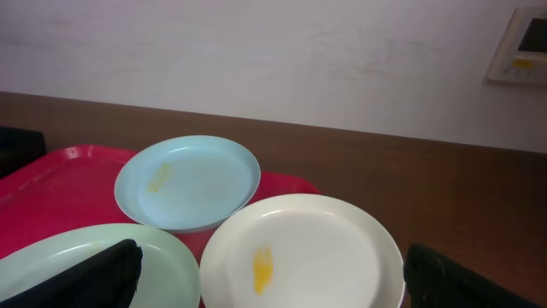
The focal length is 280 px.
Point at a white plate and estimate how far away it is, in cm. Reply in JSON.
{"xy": [302, 236], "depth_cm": 30.2}
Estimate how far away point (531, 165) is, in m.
0.53
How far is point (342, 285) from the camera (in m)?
0.25
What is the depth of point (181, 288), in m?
0.25
